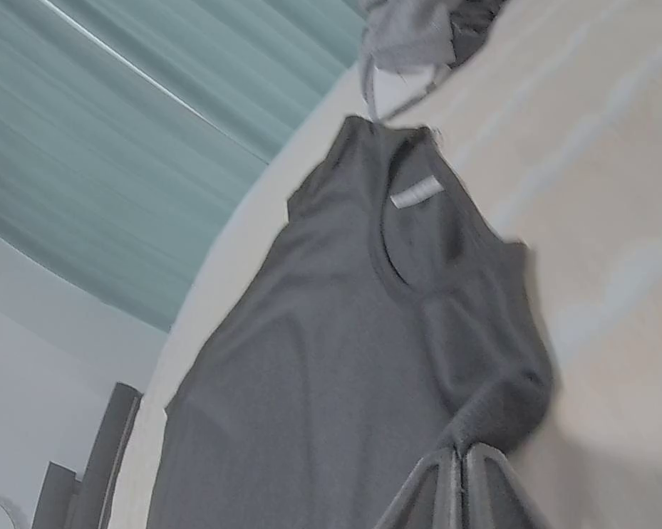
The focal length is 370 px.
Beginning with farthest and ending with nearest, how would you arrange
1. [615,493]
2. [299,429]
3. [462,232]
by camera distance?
1. [299,429]
2. [462,232]
3. [615,493]

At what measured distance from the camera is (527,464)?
9.3 cm

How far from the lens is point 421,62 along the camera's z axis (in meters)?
0.317

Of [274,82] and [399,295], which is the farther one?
[274,82]

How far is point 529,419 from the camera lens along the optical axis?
3.73 inches

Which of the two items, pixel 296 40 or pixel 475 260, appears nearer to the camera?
pixel 475 260

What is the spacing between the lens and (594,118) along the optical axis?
0.135 metres

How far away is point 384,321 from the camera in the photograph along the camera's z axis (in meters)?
0.193

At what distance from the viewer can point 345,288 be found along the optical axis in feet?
0.820

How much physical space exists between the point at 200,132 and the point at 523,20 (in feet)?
5.700

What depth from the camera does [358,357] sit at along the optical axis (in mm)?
199

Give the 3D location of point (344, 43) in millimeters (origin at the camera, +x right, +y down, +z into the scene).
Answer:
(11, -912, 1421)

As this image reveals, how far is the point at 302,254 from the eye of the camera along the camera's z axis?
0.357 metres

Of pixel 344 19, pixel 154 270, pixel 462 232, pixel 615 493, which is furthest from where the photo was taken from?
pixel 154 270

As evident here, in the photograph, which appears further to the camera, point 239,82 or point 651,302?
point 239,82

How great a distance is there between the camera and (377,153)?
0.319 meters

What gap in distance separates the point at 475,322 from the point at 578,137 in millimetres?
101

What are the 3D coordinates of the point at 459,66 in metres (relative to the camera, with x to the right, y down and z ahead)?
(0.116, -0.196, 0.320)

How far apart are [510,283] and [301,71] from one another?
5.350ft

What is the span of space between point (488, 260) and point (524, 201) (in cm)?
3.7

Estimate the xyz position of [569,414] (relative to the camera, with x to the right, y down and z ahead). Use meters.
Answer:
(0.068, 0.046, 0.089)

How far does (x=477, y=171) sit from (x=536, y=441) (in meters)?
0.155

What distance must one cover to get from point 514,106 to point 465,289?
0.135 metres
